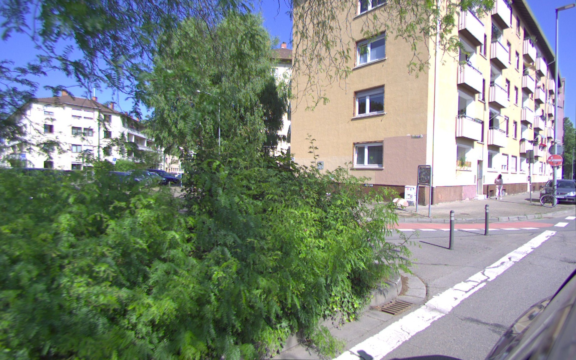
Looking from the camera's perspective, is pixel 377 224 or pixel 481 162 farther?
pixel 481 162

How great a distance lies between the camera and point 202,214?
383 cm

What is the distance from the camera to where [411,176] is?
14.4 m

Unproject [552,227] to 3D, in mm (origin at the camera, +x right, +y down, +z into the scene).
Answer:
(8281, 1525, 9204)

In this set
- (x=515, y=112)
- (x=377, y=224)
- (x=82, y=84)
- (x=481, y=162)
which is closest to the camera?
(x=82, y=84)

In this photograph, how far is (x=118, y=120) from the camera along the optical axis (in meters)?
57.0

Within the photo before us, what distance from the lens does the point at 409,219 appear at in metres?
10.6

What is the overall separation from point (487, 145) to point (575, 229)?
12.1m

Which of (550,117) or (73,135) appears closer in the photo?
(550,117)

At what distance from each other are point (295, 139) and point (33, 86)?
1403cm

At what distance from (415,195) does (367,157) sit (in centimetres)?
351

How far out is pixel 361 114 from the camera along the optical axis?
1679 cm

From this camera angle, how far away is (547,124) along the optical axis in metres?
31.2

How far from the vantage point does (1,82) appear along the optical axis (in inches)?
428

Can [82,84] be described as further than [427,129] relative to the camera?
No

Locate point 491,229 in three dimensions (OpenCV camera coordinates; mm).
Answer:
(6235, 1518, 8944)

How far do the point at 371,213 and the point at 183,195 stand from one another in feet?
30.0

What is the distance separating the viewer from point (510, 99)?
2310 centimetres

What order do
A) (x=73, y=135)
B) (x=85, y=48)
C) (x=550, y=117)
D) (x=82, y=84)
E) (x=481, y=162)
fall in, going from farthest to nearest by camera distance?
(x=73, y=135), (x=550, y=117), (x=481, y=162), (x=82, y=84), (x=85, y=48)

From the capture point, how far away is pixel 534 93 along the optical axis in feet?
95.9

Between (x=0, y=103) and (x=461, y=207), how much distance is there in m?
18.6

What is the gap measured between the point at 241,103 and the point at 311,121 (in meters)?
17.5

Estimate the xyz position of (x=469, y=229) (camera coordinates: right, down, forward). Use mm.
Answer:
(5464, 1512, 8775)
